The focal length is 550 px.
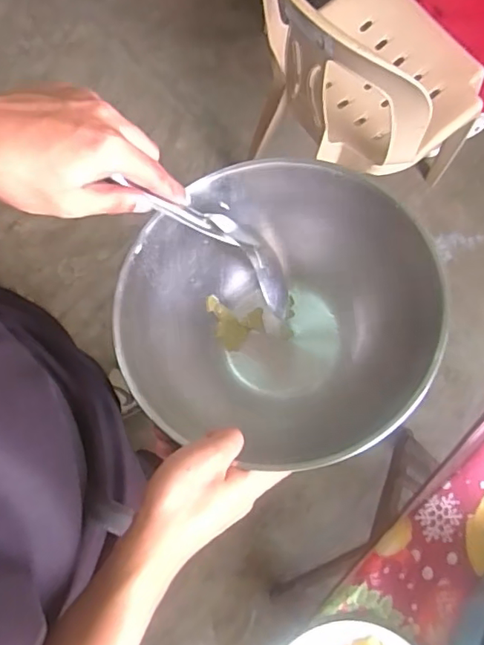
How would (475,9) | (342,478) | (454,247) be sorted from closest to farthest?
(475,9) → (342,478) → (454,247)

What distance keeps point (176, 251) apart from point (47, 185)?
16.5cm

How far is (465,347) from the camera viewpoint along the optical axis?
1.400 m

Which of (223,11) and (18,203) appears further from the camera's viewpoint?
(223,11)

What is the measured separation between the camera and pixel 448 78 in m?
1.129

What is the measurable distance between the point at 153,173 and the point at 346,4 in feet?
3.418

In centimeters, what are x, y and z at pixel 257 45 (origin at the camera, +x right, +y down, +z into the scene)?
(4.1, -75.2, 147.7)

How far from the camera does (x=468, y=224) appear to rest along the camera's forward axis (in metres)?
1.543

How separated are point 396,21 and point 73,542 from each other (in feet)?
3.918

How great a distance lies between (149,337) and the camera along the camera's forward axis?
457 millimetres

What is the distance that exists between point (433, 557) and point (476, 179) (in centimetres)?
125.7

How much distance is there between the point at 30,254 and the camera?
52.53 inches

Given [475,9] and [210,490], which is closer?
[210,490]

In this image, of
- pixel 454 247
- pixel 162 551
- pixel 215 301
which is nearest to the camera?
pixel 162 551

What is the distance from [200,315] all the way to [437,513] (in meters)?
0.387

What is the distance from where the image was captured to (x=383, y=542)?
642 mm

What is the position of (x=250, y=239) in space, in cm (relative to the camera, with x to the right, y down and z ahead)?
(0.6, -6.3, 41.6)

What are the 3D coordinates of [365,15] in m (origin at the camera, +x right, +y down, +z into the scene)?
(0.261, -0.651, 1.156)

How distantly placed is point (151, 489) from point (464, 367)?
47.55 inches

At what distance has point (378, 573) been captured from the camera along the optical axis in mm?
641

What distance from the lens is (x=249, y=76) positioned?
1.560 meters

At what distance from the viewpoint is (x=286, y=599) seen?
1.201 m

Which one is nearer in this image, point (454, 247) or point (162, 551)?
point (162, 551)
